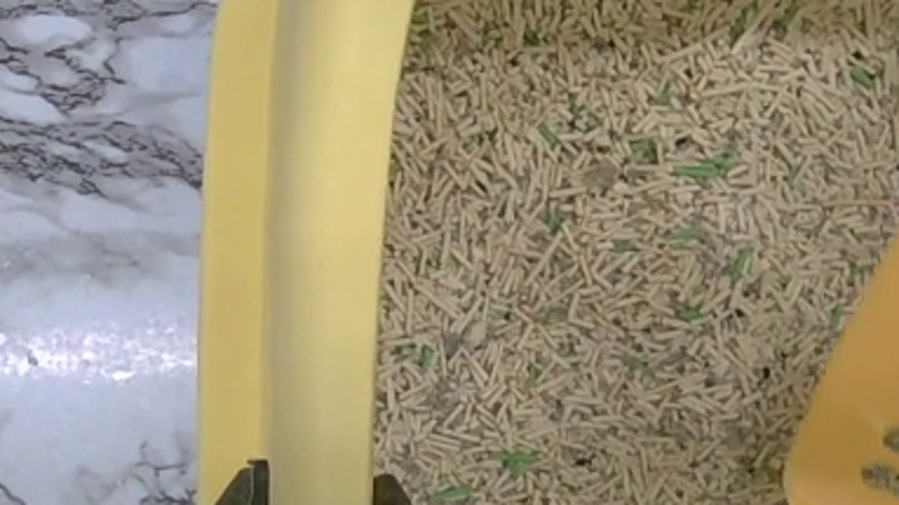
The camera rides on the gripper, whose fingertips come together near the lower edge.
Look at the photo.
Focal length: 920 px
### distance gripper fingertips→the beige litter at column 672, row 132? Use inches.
5.9 inches

